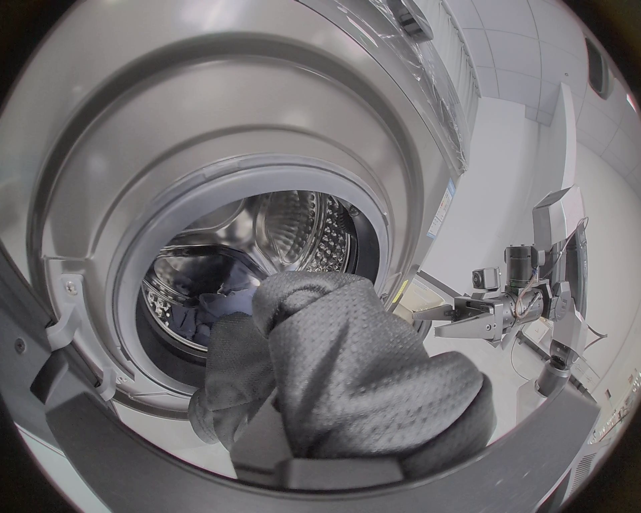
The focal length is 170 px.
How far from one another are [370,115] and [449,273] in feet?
8.466

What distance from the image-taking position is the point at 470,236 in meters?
1.779

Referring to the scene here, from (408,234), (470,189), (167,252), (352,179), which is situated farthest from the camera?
(470,189)

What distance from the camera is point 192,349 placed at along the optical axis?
0.207 m

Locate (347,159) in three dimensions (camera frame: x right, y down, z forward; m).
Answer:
(0.022, -0.075, 0.123)

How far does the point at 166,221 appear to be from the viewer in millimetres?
73

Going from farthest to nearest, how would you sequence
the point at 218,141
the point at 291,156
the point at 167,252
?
the point at 167,252, the point at 291,156, the point at 218,141

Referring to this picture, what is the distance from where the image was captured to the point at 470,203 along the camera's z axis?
1.753m

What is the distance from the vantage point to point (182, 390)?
136 millimetres

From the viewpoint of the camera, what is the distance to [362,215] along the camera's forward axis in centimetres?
16.6

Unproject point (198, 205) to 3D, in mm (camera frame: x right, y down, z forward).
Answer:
(-65, -27, 80)

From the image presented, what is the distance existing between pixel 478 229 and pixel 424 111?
2.481 metres

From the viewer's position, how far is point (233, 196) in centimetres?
8.9

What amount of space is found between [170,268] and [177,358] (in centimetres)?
27.6

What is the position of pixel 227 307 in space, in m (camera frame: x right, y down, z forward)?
(-0.195, 0.110, 0.336)

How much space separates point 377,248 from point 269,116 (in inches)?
7.10

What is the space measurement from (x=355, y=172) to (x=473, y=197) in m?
2.612

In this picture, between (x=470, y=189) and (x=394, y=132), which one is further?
(x=470, y=189)

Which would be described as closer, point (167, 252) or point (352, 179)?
point (352, 179)

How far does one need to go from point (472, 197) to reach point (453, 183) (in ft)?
7.718

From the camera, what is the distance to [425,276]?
2266 millimetres

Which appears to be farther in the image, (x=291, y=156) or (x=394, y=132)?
(x=394, y=132)

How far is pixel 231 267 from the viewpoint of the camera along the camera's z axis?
0.479m
